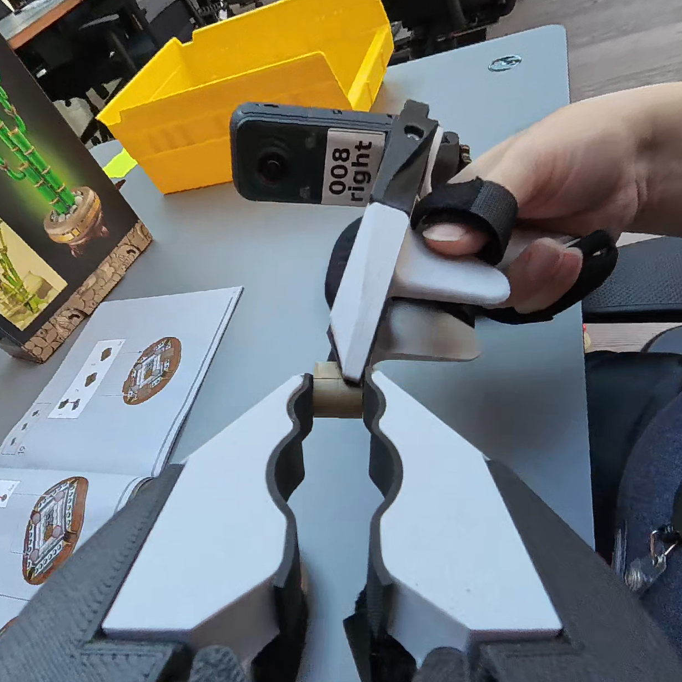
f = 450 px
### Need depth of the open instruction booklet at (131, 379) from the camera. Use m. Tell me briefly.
Roughly 0.388 m from the viewpoint.

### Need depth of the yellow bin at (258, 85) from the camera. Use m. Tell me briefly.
0.487 m from the camera.

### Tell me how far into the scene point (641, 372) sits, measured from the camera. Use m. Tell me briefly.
It's 0.342 m away.

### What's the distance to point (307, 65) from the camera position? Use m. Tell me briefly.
Close to 0.461 m.

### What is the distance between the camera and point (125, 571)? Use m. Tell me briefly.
I'd estimate 0.067 m.

